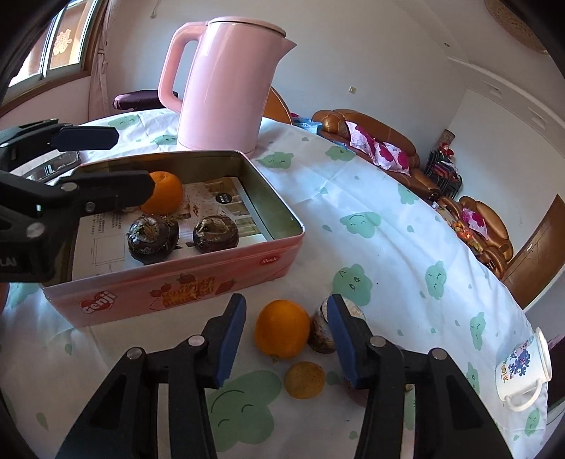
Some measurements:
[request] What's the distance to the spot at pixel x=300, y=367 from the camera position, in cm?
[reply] Depth: 11.8 centimetres.
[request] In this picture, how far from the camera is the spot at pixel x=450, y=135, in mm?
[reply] I'd estimate 2953 millimetres.
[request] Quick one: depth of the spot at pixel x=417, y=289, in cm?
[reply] The depth is 22.9 centimetres.
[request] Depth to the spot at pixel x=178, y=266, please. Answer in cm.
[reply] Maybe 11.1 centimetres.
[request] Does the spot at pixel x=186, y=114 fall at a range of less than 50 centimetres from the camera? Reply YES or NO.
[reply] YES
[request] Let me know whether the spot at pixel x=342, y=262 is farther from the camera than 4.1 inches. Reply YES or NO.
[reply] YES
